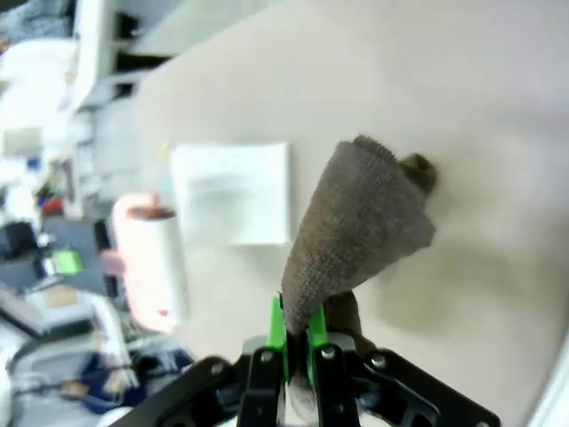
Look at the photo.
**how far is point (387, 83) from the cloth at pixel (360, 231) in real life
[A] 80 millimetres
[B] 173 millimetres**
B

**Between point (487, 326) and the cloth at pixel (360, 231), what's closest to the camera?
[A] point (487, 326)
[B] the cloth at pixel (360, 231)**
B

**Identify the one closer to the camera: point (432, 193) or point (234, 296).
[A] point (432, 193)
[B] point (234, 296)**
A

